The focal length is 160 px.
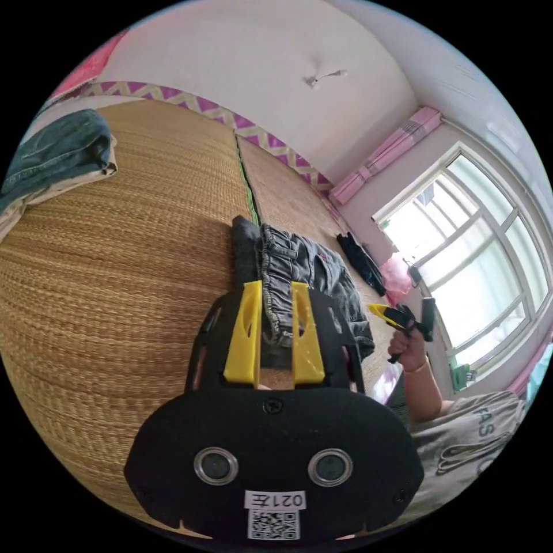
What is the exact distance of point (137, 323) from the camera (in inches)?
7.02

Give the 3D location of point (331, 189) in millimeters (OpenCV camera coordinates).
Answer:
(1094, -1864, 2892)

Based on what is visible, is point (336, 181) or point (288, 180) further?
point (336, 181)

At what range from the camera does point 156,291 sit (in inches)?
8.72

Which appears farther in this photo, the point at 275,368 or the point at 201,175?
the point at 201,175

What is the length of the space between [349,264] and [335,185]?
2561 millimetres

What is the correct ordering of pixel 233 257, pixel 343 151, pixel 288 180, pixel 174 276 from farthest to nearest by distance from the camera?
1. pixel 343 151
2. pixel 288 180
3. pixel 233 257
4. pixel 174 276

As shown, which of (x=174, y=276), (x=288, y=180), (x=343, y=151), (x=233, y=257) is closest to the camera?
(x=174, y=276)

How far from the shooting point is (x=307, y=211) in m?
1.16

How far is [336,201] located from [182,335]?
336.3 cm

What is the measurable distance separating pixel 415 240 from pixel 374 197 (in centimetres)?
102.3

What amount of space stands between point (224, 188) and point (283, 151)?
2317 mm

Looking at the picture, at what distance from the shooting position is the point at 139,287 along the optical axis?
0.667ft

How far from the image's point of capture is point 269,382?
0.27m

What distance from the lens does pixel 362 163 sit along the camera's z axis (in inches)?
94.41

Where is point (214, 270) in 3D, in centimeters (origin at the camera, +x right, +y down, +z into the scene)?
(-13.2, -2.4, 32.6)

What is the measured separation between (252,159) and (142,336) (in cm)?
143.4

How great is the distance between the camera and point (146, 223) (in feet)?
0.85

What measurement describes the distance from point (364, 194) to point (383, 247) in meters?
1.06

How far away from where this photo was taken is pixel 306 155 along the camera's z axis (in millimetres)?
2218

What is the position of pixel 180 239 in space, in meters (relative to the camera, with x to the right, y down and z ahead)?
(-0.207, -0.090, 0.304)

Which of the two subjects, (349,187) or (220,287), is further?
(349,187)

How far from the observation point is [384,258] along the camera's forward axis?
2286 millimetres
